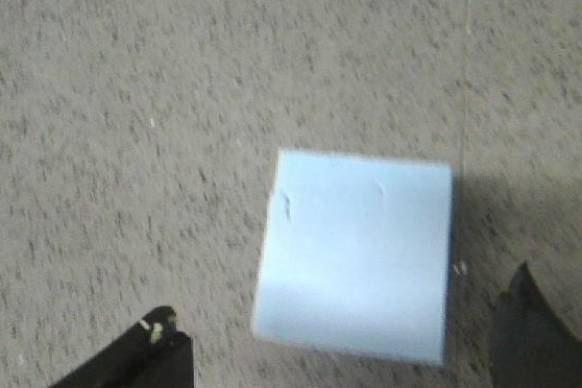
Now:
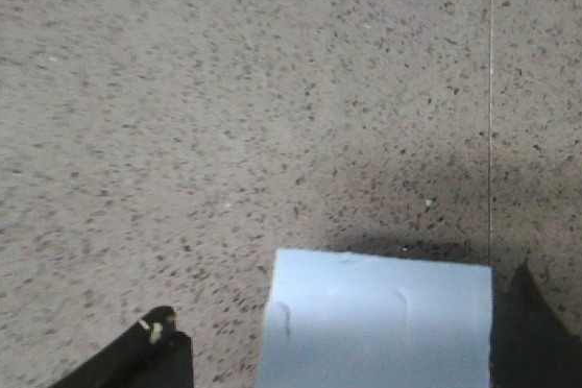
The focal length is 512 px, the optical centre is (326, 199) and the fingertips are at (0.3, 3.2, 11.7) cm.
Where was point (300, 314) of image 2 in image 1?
[298, 204]
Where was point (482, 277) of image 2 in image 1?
[444, 176]
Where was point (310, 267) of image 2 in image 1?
[306, 167]
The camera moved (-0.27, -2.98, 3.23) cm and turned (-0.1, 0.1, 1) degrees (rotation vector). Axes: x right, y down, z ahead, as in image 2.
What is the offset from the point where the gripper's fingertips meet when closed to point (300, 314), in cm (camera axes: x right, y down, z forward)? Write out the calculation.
Match in image 1: (298, 204)
Lens distortion: small
Corrected for the turn = (298, 204) rotated by (0.1, -0.1, -1) degrees = (297, 204)
Disparity in y = 204 − 314 = -110 px
Pixels from centre = 204 − 199 = 5 px
Depth = (focal length × move down − pixels from centre × move ahead) / disparity = (512 × (-2.98) − 5 × 3.23) / (-110) = (-1525.76 − 16.15) / (-110) = -1541.91 / (-110) = 14.0 cm
Right of the camera = (x − centre x) × depth / focal length = (300 − 326) × 14.0 / 512 = -0.7 cm
Down from the camera = (y − centre y) × depth / focal length = (314 − 199) × 14.0 / 512 = 3.1 cm
Offset = (right, down, depth) − fingertips = (-0.7, 3.1, 14.0) − (0.3, 3.2, 11.7) = (-1.0, -0.1, 2.3) cm
Between the fingers? no
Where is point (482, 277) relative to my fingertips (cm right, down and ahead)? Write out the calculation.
Match in image 1: (444, 176)
Lens distortion: small
Corrected for the turn = (444, 176) rotated by (0.1, -0.1, -1) degrees = (443, 173)
Disparity in y = 173 − 277 = -104 px
Pixels from centre = 173 − 199 = -26 px
Depth = (focal length × move down − pixels from centre × move ahead) / disparity = (512 × (-2.98) − (-26) × 3.23) / (-104) = (-1525.76 − (-83.98)) / (-104) = -1441.78 / (-104) = 13.9 cm
Right of the camera = (x − centre x) × depth / focal length = (482 − 326) × 13.9 / 512 = 4.2 cm
Down from the camera = (y − centre y) × depth / focal length = (277 − 199) × 13.9 / 512 = 2.1 cm
Offset = (right, down, depth) − fingertips = (4.2, 2.1, 13.9) − (0.3, 3.2, 11.7) = (3.9, -1.1, 2.2) cm
Between the fingers? no
